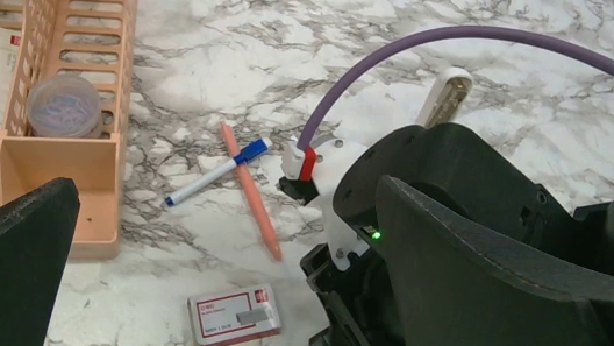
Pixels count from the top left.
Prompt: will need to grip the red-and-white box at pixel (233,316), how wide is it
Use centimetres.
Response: 3.9 cm

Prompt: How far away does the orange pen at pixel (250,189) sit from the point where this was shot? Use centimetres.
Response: 45.9 cm

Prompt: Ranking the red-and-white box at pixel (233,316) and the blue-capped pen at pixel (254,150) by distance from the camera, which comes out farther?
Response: The blue-capped pen

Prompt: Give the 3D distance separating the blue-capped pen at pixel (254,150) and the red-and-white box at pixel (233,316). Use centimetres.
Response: 14.6 cm

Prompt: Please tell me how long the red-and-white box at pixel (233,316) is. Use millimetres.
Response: 67 mm

